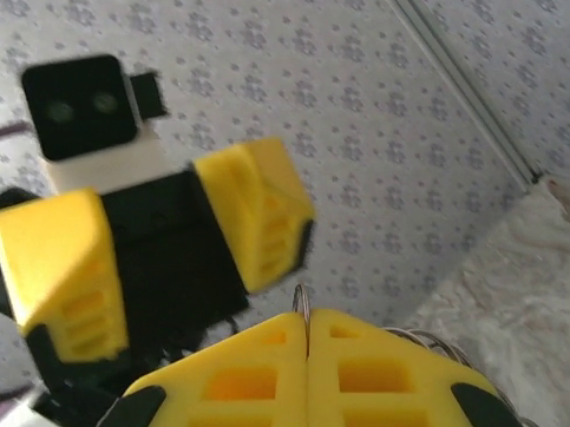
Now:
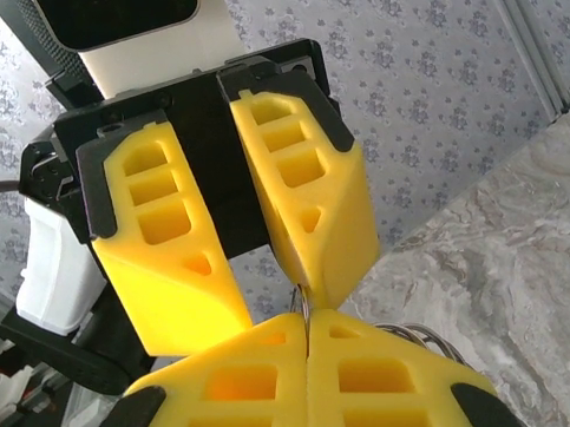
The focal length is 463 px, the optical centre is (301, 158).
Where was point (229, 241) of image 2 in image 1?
moved
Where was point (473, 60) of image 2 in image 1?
[439, 143]
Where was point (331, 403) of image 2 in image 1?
on the gripper
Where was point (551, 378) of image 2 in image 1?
out of view
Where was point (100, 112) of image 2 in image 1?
moved
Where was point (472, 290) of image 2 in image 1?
hidden
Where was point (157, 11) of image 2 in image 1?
moved
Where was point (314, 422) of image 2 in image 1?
on the gripper
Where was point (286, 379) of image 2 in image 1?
on the gripper
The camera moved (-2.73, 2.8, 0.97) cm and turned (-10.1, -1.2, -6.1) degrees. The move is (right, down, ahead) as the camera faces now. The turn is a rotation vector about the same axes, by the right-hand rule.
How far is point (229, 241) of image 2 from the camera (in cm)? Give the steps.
In image 1: it moved, so can't triangulate
Estimated depth: about 16.8 cm
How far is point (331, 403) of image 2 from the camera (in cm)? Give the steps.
In image 1: it moves with the camera, so can't triangulate
Estimated depth: about 5.9 cm
